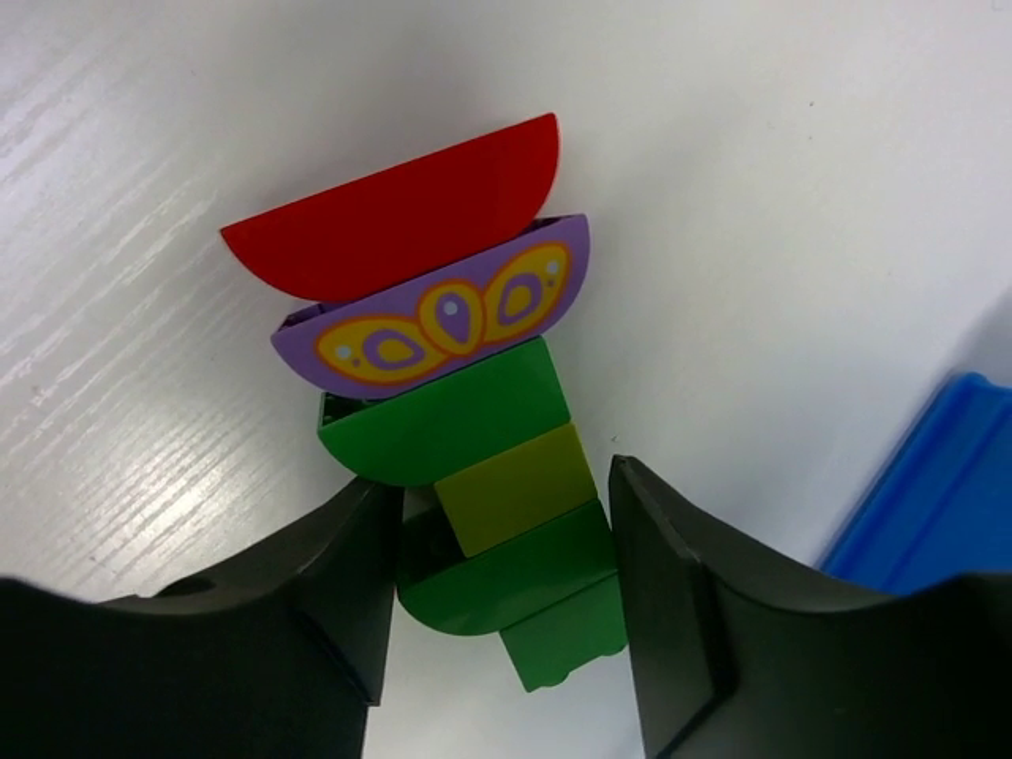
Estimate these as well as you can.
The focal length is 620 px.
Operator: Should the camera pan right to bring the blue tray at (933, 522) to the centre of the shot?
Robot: Yes.
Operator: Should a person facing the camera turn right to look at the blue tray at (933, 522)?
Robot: No.
